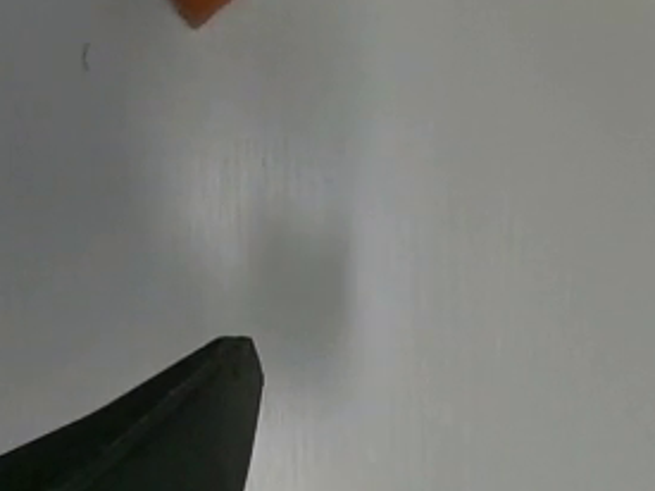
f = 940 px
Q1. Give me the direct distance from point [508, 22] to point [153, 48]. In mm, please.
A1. 145 mm

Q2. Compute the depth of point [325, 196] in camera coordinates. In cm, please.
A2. 38.4 cm

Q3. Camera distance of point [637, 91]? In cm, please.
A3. 40.4 cm

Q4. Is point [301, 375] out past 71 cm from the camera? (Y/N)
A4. N

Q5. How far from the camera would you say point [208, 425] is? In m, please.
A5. 0.130 m

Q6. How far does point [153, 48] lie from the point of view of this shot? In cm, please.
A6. 37.2 cm

